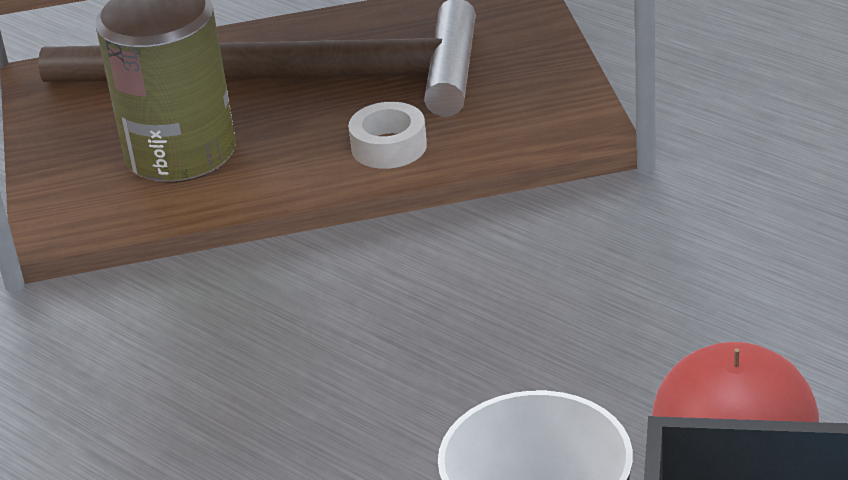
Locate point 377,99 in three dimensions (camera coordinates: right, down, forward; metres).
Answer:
(-0.032, -0.095, 1.270)

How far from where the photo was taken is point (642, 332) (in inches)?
42.36

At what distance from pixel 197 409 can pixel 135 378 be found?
0.161ft

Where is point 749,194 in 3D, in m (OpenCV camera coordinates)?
(0.204, -0.029, 1.174)

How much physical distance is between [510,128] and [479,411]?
0.372 m

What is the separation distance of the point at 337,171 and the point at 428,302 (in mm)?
136

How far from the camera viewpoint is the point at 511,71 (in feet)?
4.214

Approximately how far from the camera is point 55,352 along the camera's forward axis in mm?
1104

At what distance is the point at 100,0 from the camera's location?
1.441m

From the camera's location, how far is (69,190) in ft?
3.977

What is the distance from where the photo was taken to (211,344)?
3.603 feet

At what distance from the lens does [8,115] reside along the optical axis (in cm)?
129.1

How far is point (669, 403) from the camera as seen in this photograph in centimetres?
93.4

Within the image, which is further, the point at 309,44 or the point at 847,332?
the point at 309,44

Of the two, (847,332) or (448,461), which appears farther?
(847,332)

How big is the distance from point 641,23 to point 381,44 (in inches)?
8.46

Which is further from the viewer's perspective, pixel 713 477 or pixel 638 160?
pixel 638 160
